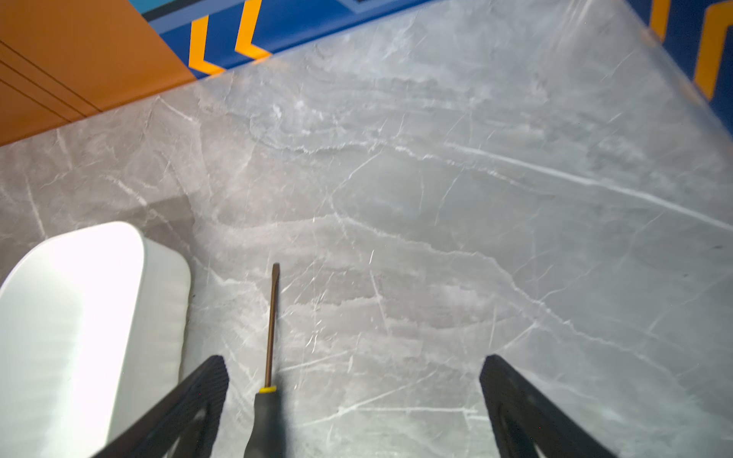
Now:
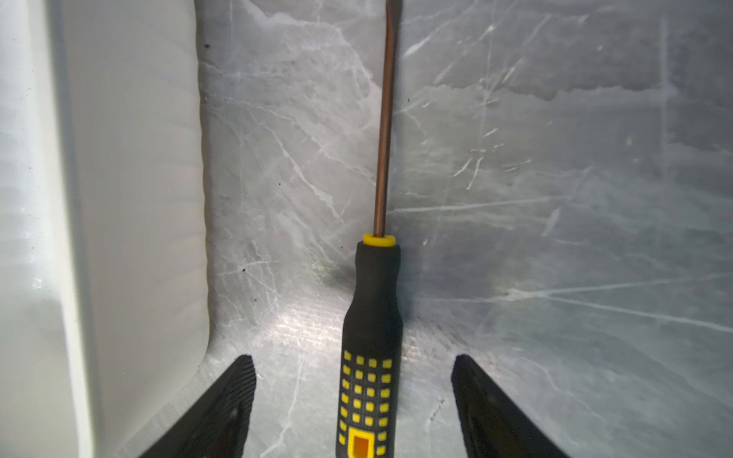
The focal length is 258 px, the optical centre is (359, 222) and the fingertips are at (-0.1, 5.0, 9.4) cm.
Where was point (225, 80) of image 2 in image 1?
[200, 311]
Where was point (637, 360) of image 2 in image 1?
[405, 440]
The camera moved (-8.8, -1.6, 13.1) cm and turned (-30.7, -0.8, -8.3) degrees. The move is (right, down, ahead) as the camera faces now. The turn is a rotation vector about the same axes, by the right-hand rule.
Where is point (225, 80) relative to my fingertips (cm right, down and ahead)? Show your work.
Same point in image 1: (200, 311)
Lens distortion: small, but non-square pixels can throw off triangulation
Estimated depth: about 12.6 cm
Right of the camera: about -6.6 cm
Down from the camera: about -6.5 cm
From the fingertips = (right, down, depth) - fingertips = (-6.6, -6.5, 12.6) - (-0.1, 5.0, 9.4) = (-6.5, -11.5, 3.2) cm
Would closing now pinch that exact spot? no
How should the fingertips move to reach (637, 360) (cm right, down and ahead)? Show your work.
Same point in image 1: (405, 440)
Lens distortion: small
Without the rotation = (405, 440) rotated by (30.7, 0.8, 8.3) degrees = (382, 269)
Parallax in x = 382 - 637 = -255 px
Pixels from centre = 382 - 359 = 23 px
Depth = (focal length * move right - pixels from centre * move ahead) / parallax = (258 * (-8.8) - 23 * 13.1) / (-255) = (-2270.4 - 301.3) / (-255) = -2571.7 / (-255) = 10.1 cm
Right of the camera: about 11.0 cm
Down from the camera: about 5.1 cm
From the fingertips = (right, down, depth) - fingertips = (11.0, 5.1, 10.1) - (-0.1, 5.0, 9.4) = (11.1, 0.1, 0.7) cm
Would closing now pinch that exact spot? no
